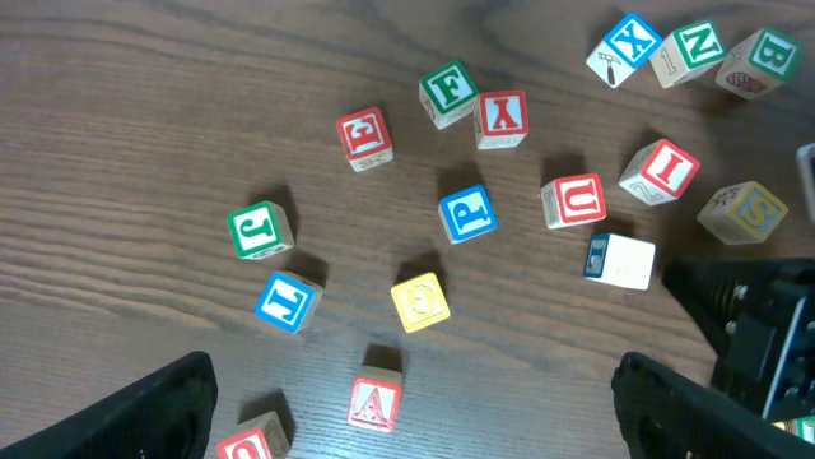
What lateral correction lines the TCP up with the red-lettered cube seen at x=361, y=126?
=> About 3.2 cm to the left.
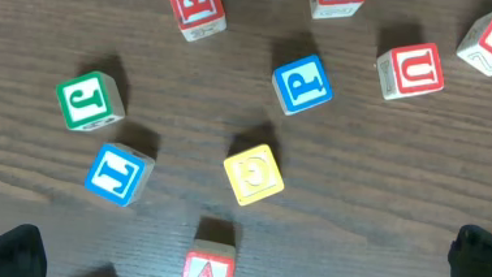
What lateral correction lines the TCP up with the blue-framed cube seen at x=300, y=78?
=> About 3.6 cm to the right.
